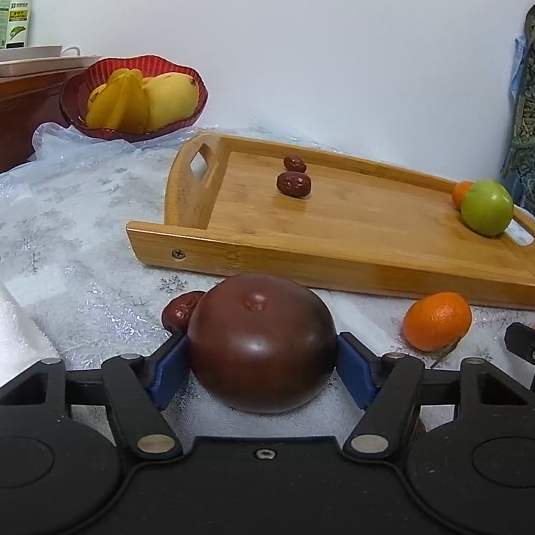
- Moving a pointer leftward across the image, is the large dark purple fruit seen at column 262, row 335 reached after the green fruit seen at column 487, row 203?
- Yes
- Would pulling the green fruit seen at column 487, row 203 toward the large dark purple fruit seen at column 262, row 335 mean dragging it to the left in the image?
- Yes
- With the gripper at the image centre, which of its sides is less likely to bump the red bowl seen at column 75, row 93, left or right?
- Right
- Would the centre of the photo get closer to the wooden tray seen at column 373, row 227 if the wooden tray seen at column 373, row 227 were nudged slightly rightward?
- No
- Does the wooden tray seen at column 373, row 227 come before or after the image centre in a left-to-right scan?
- After
